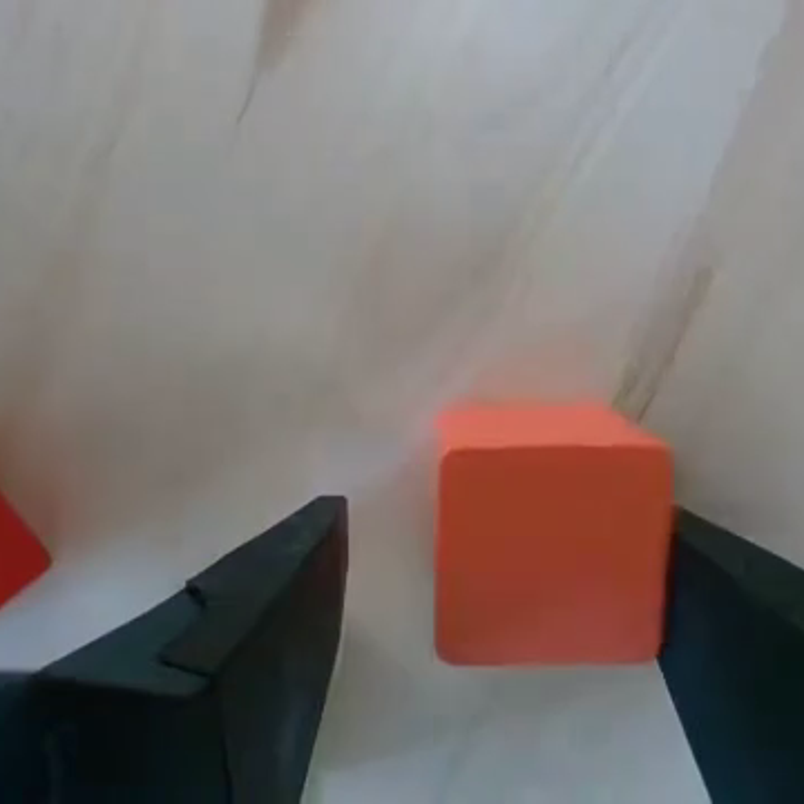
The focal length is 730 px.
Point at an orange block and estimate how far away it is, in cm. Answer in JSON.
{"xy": [554, 476], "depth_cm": 8.8}
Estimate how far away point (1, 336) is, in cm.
11.4
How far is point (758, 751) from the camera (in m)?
0.074
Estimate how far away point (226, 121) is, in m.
0.109
